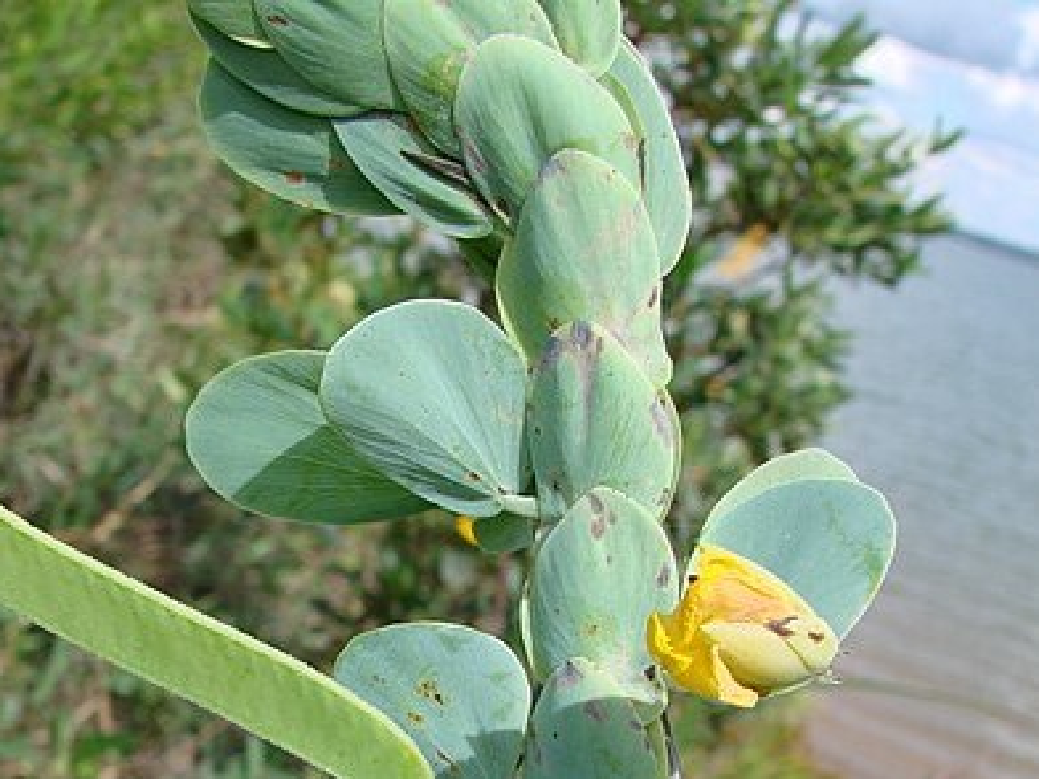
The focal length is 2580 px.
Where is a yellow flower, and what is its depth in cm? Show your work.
Location: (740, 631)
Endpoints: (650, 618), (836, 650)
Apparent size = √((836 - 650)² + (650 - 618)²) = 189 px
Actual size ≈ 1.7 cm
Distance = focal length × actual size / apparent size = 2580 × 1.7 / 189 = 23.2 cm
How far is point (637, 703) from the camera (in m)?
0.245
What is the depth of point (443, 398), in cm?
25.2
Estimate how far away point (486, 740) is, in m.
0.258
